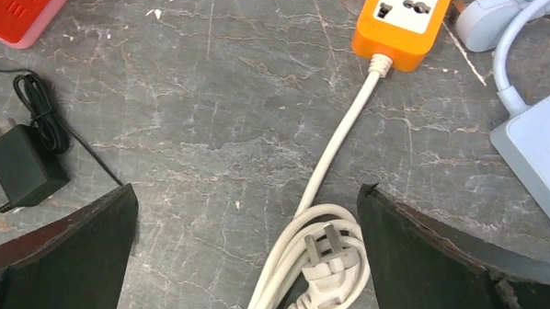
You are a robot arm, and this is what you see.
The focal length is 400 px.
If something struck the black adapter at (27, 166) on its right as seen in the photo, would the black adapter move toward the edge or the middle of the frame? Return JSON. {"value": "the edge"}
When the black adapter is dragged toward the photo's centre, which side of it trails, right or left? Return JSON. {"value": "left"}
